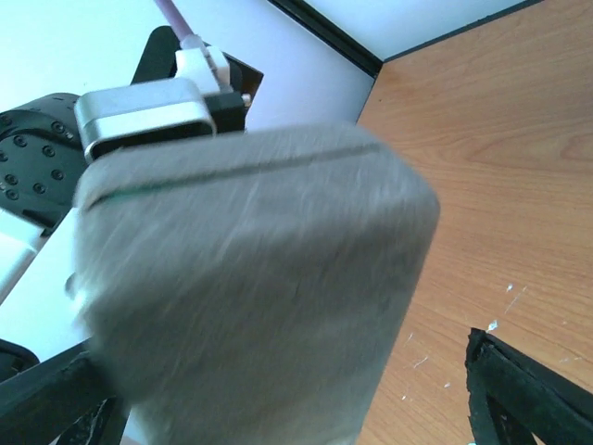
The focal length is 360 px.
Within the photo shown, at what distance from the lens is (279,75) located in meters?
0.722

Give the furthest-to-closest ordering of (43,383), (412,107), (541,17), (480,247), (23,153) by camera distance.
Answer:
(412,107)
(541,17)
(480,247)
(23,153)
(43,383)

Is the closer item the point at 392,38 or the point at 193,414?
the point at 193,414

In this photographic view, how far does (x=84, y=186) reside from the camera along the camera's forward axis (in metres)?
0.062

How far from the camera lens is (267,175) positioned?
0.066 m

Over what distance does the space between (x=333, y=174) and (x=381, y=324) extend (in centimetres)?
3.8

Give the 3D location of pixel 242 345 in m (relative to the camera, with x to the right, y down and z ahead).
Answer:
(-0.010, 0.024, 0.069)

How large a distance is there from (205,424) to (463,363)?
32.1 centimetres

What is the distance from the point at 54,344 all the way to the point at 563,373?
722 mm

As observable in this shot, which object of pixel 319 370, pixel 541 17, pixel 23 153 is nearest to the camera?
pixel 319 370

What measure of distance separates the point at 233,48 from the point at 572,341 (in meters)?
0.669

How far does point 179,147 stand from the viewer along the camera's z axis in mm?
68

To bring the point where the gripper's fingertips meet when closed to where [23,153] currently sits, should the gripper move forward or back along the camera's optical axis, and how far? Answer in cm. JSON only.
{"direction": "forward", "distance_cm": 9.9}

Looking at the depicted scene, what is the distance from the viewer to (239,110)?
5.16 inches

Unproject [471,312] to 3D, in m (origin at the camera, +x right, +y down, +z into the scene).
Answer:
(0.169, 0.089, 0.348)

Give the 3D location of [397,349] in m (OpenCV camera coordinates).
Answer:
(0.114, 0.145, 0.407)

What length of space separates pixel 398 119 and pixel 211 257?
0.592m

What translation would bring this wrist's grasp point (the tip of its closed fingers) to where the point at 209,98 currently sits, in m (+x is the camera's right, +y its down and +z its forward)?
(-0.032, -0.076, 0.032)

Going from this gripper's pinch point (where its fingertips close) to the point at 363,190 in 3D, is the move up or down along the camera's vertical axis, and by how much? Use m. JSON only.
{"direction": "up", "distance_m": 0.038}

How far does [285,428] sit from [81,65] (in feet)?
2.251

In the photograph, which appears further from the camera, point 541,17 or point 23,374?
point 541,17

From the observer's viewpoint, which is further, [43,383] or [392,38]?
[392,38]

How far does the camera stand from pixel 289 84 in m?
0.732

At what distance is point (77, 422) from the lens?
0.077 meters

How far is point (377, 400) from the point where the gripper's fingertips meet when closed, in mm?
359

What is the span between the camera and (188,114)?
4.63 inches

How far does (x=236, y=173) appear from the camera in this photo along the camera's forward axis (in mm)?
66
